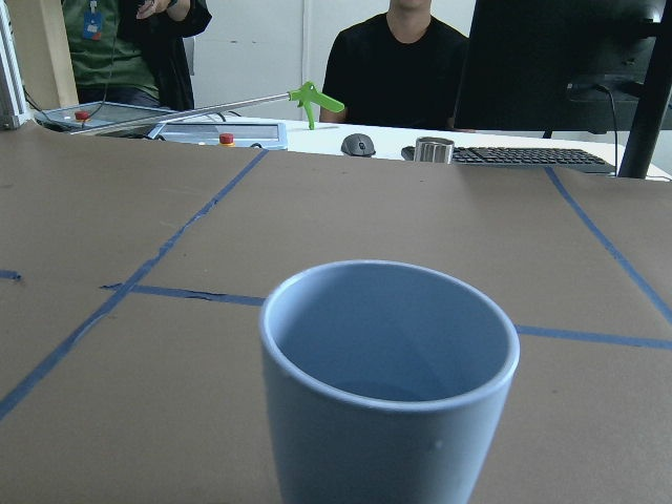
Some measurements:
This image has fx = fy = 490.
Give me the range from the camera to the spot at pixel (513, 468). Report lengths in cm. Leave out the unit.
23.1

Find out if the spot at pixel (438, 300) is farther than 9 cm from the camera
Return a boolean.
true

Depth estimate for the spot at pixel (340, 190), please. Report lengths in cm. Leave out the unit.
57.4

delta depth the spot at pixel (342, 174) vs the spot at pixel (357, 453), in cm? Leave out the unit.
50.5

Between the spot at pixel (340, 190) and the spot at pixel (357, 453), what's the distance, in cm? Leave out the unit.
46.7

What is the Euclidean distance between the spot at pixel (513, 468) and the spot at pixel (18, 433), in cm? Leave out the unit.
24.0

